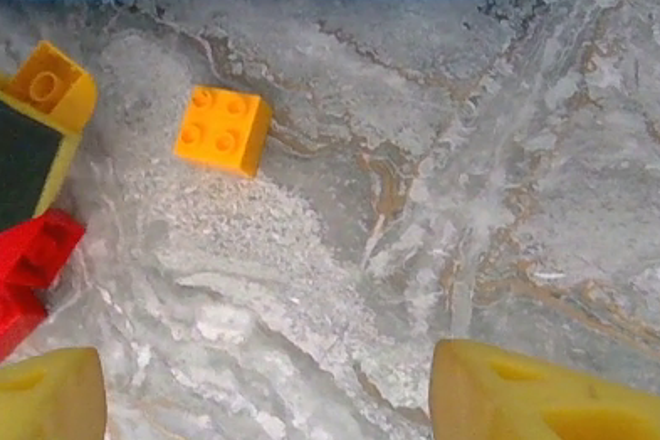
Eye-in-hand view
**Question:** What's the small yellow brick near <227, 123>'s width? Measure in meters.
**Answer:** around 0.035 metres

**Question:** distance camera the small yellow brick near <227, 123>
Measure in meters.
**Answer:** around 0.271 metres

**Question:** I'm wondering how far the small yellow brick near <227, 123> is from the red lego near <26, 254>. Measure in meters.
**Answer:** around 0.103 metres

